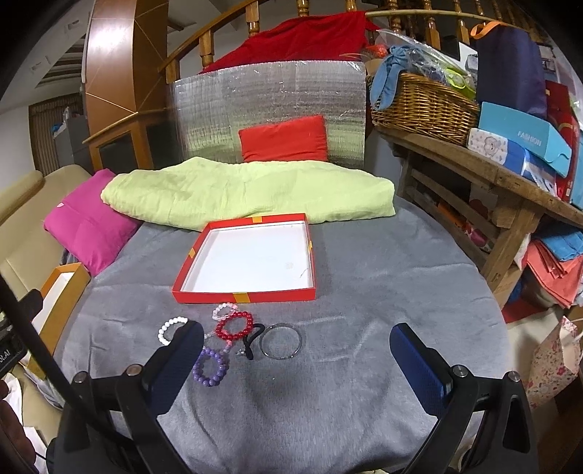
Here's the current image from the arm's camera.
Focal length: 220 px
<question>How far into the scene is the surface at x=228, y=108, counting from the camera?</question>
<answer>About 89.2 centimeters.</answer>
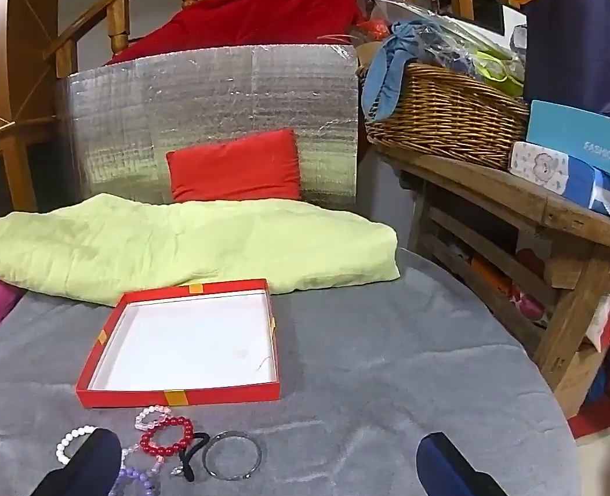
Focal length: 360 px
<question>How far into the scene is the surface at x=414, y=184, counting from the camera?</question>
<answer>About 124.0 centimeters.</answer>
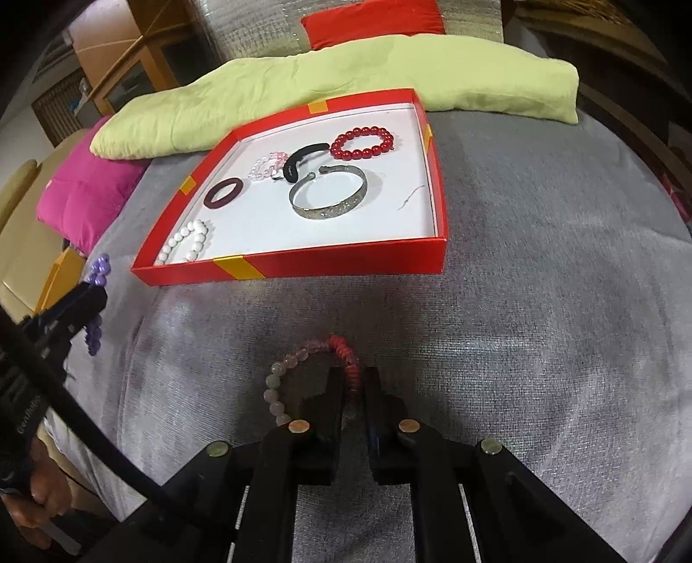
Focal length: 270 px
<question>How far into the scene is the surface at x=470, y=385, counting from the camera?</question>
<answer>About 11.3 centimeters.</answer>
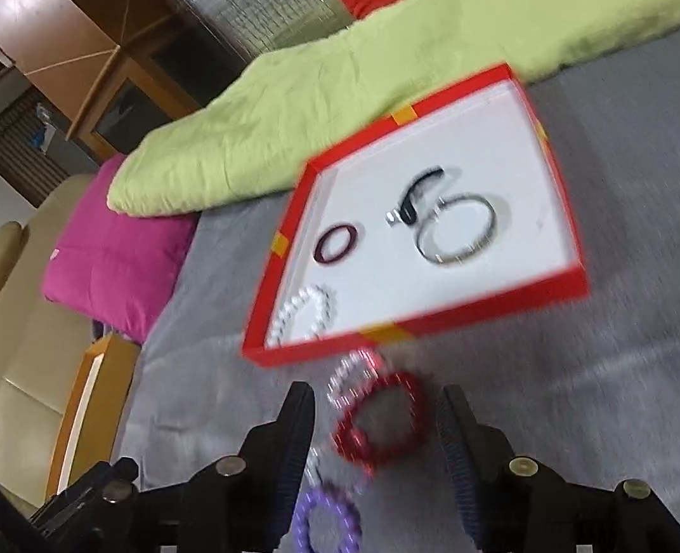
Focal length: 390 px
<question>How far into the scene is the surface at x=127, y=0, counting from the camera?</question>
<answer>About 79.4 centimeters.</answer>
